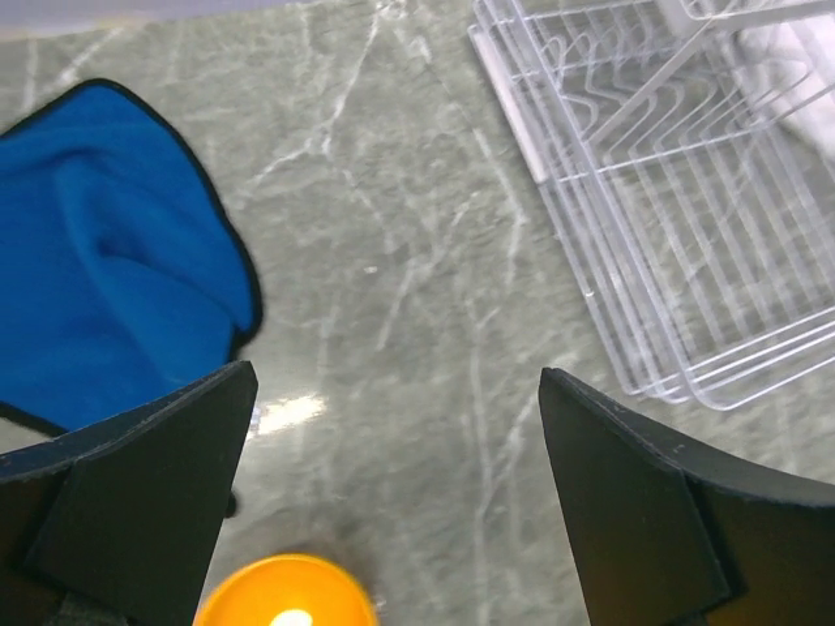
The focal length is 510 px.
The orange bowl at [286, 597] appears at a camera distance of 33.5 cm.
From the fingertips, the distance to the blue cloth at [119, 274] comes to 28.6 cm.
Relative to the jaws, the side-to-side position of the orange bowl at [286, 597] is 8.0 cm left.
